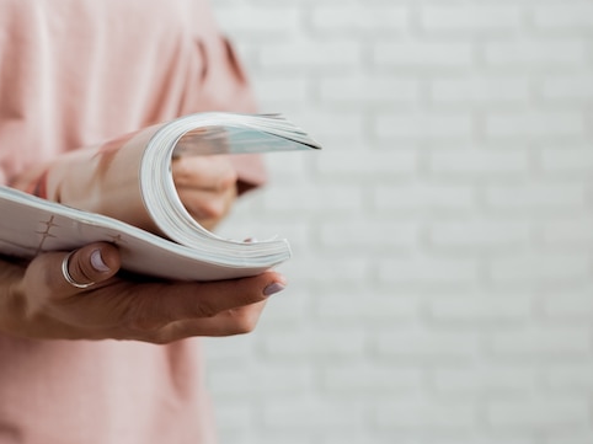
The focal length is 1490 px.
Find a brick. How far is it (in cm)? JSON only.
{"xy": [535, 124], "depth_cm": 271.3}
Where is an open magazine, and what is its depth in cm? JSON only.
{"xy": [107, 201], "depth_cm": 112.1}
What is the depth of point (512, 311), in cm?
272.5
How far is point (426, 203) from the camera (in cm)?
270.2
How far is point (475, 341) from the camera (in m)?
2.720
